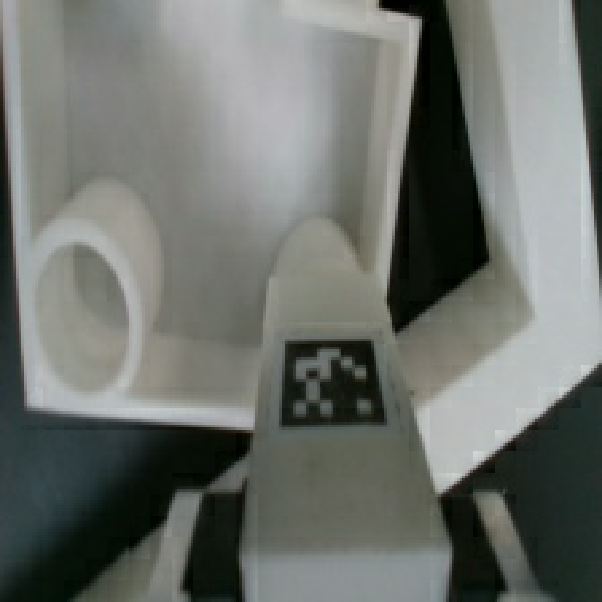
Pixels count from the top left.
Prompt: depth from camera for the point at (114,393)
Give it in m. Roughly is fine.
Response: 0.12

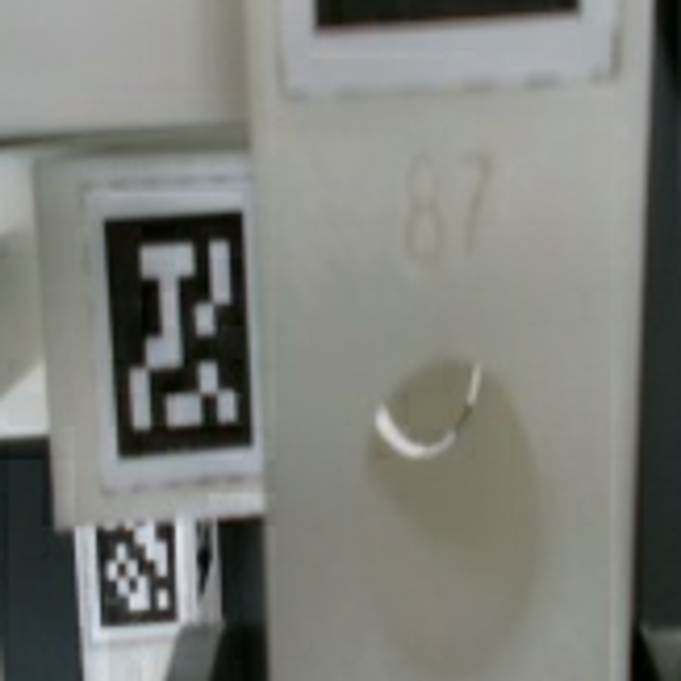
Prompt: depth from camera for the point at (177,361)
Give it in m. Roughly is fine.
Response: 0.10

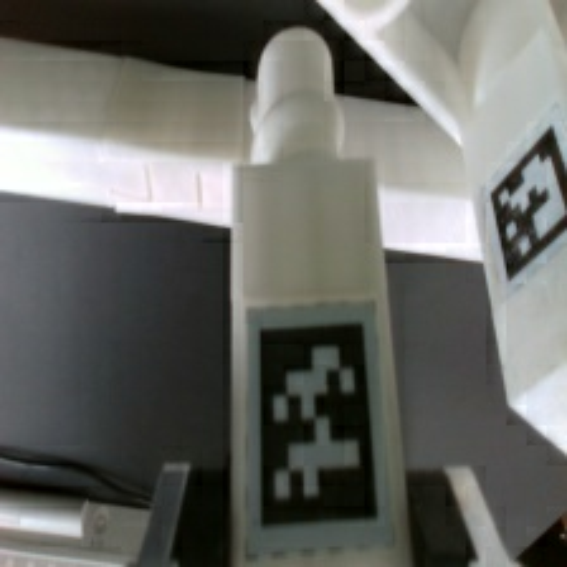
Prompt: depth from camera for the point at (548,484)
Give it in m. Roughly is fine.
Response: 0.35

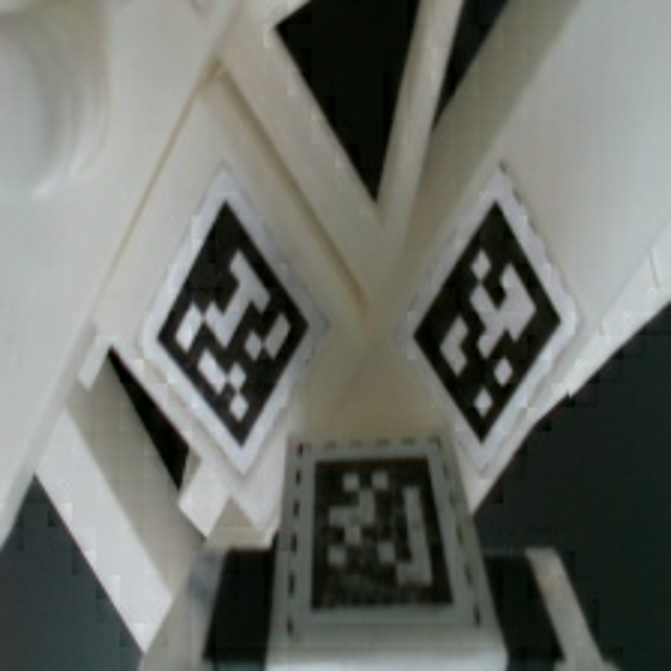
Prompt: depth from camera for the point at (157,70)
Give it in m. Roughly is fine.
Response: 0.08

